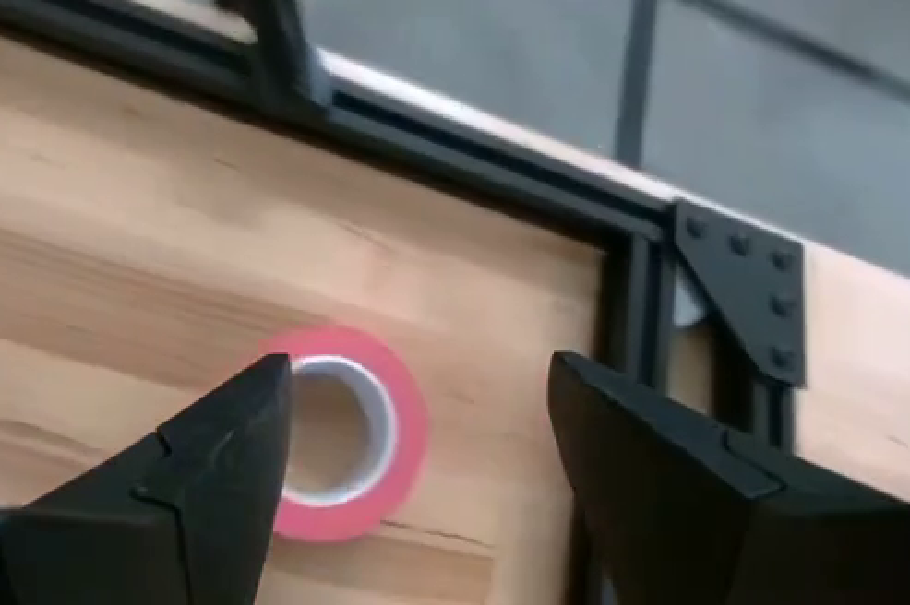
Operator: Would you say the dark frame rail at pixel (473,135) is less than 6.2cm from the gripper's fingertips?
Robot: No.
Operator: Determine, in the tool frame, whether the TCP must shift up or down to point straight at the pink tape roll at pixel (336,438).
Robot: down
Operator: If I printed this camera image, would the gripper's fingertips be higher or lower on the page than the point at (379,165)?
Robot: Lower.
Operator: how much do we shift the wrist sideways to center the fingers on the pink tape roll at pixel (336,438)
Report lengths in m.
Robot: 0.023 left
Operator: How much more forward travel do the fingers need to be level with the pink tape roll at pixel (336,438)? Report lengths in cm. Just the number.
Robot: 6.6
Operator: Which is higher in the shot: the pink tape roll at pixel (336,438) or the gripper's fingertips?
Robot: The gripper's fingertips.
